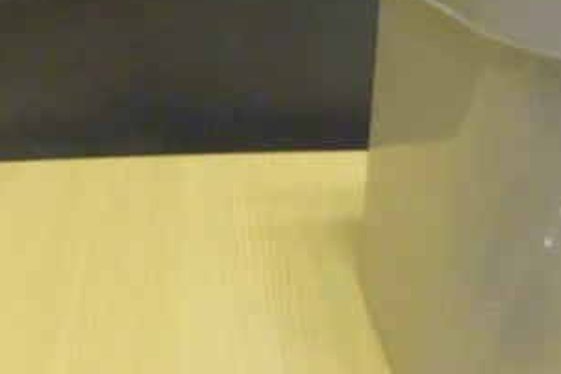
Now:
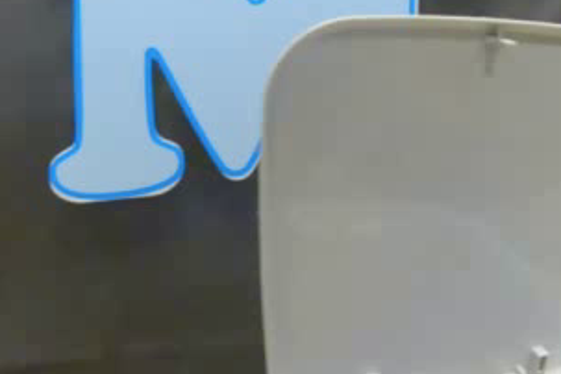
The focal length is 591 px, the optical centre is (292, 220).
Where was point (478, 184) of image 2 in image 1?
out of view
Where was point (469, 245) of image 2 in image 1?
out of view
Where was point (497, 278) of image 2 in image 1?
out of view
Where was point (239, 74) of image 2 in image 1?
out of view
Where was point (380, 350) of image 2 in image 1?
out of view
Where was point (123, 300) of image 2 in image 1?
out of view
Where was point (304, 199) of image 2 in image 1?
out of view
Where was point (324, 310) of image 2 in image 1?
out of view
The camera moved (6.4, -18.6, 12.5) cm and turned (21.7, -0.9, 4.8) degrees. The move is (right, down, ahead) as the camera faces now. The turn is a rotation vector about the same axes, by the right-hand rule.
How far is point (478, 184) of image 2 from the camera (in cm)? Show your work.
In image 1: out of view, so can't triangulate
Depth ≈ 25.9 cm
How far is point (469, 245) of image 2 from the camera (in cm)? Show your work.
In image 1: out of view, so can't triangulate
Depth ≈ 26.6 cm
